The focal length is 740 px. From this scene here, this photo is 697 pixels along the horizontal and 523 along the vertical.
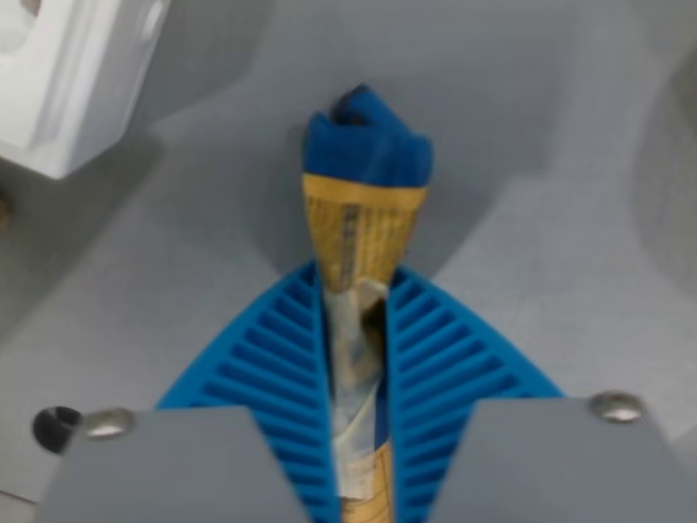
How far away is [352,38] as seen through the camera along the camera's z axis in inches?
6.94

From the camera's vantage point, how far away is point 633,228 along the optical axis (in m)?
0.197

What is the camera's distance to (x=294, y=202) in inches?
7.60

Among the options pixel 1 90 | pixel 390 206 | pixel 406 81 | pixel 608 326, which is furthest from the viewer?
pixel 608 326

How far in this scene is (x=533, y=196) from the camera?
7.61 inches

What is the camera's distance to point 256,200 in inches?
7.58

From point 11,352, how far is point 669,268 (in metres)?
0.184

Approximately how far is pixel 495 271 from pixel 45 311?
0.406 ft

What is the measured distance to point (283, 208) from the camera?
19.4 centimetres

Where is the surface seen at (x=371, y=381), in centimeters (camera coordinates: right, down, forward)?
(0.5, 2.8, 17.4)

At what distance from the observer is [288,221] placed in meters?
0.195

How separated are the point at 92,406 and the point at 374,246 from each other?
0.356ft

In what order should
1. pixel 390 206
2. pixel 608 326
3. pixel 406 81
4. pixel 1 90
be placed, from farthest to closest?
pixel 608 326
pixel 406 81
pixel 390 206
pixel 1 90

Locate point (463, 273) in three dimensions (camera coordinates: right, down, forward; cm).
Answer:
(3.2, 0.3, 20.2)

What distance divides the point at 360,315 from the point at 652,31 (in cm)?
9.6

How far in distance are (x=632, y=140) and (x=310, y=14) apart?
0.281 feet

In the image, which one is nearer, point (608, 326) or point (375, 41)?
point (375, 41)

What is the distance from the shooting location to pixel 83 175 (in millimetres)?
189

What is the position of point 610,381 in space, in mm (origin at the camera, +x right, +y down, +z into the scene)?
(77, 35, 217)

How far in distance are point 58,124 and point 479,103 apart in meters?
0.098

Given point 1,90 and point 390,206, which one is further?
point 390,206

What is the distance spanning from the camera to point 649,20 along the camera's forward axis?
176 mm
